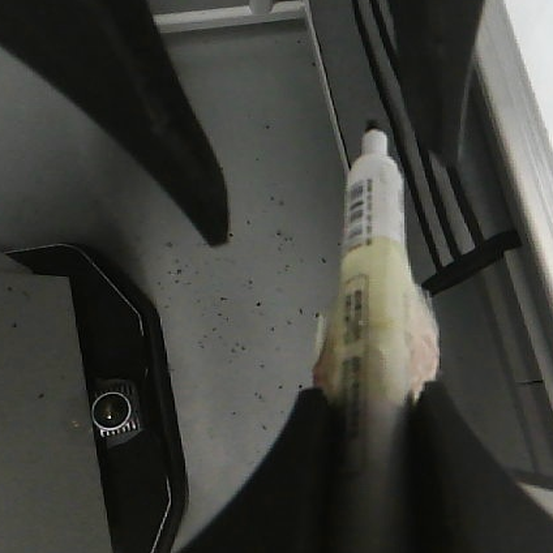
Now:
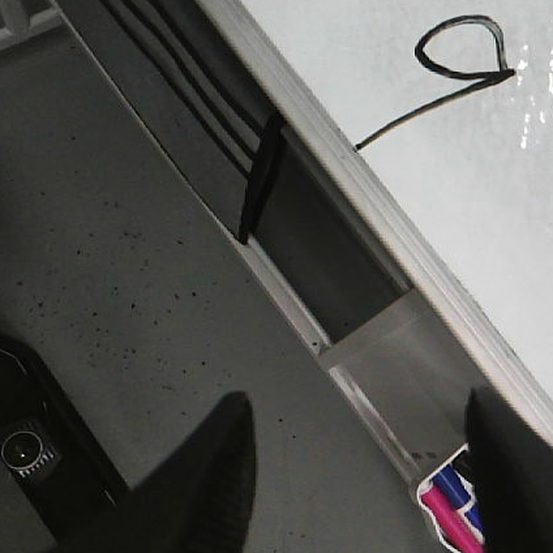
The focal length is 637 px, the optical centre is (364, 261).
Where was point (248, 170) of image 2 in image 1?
[444, 264]
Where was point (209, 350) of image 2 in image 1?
[310, 375]
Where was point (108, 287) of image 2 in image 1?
[244, 278]
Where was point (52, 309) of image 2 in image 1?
[187, 279]
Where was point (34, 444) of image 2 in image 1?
[124, 409]
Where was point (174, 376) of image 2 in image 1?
[268, 387]
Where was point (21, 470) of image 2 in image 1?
[103, 429]
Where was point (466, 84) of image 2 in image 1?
out of view
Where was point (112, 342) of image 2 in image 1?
[227, 332]
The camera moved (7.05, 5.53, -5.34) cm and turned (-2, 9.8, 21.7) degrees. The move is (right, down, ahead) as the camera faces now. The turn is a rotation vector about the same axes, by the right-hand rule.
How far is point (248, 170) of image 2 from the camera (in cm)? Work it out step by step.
In image 1: (444, 264)
Lens distortion: small
Corrected for the turn = (444, 264) rotated by (2, -9.8, -21.7) degrees = (329, 233)
Parallax in x = 329 - 248 = 81 px
Pixels from centre = 329 - 364 = -35 px
Depth = (focal length * move right - pixels from centre * move ahead) / parallax = (637 * 7.05 - (-35) * (-5.34)) / 81 = (4490.85 - 186.9) / 81 = 4303.95 / 81 = 53.1 cm
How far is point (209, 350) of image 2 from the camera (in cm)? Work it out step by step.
In image 1: (310, 375)
Lens distortion: small
Corrected for the turn = (310, 375) rotated by (2, -9.8, -21.7) degrees = (244, 388)
Parallax in y = 388 - 350 = 38 px
Pixels from centre = 388 - 261 = 127 px
Depth = (focal length * move down - pixels from centre * move ahead) / parallax = (637 * 5.53 - 127 * (-5.34)) / 38 = (3522.61 - (-678.18)) / 38 = 4200.79 / 38 = 110.5 cm
